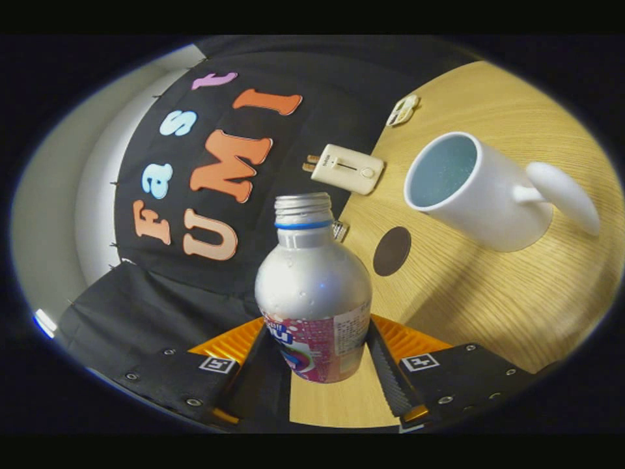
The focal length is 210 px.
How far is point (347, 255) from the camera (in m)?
0.110
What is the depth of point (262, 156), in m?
0.831
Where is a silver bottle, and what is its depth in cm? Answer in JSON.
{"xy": [311, 281], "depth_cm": 9.8}
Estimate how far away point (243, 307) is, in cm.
126.4
